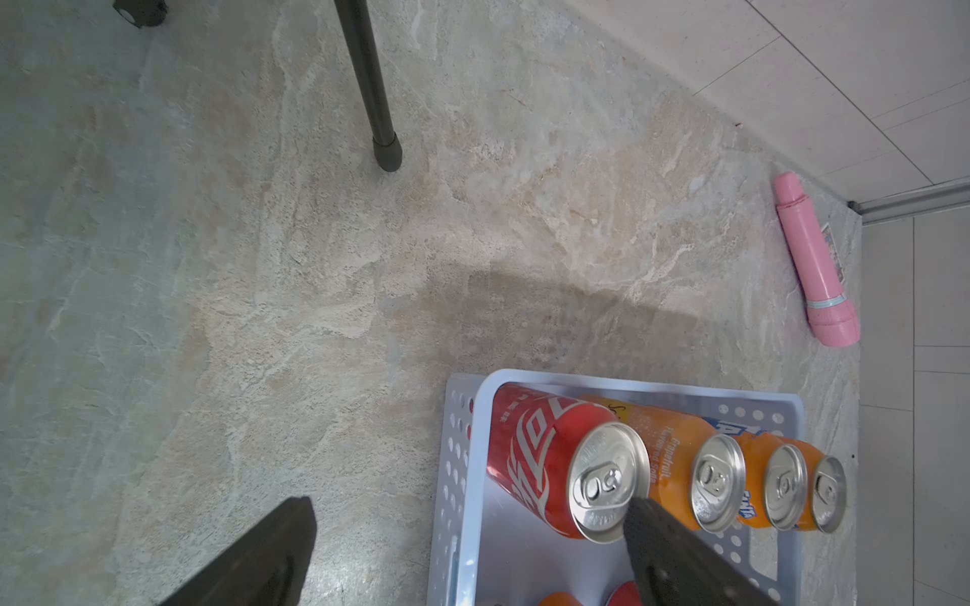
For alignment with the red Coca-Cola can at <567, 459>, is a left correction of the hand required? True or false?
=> false
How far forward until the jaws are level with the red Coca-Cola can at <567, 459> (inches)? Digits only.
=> 1.9
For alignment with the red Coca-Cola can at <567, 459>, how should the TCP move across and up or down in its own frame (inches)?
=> right by 1.7 and down by 1.4
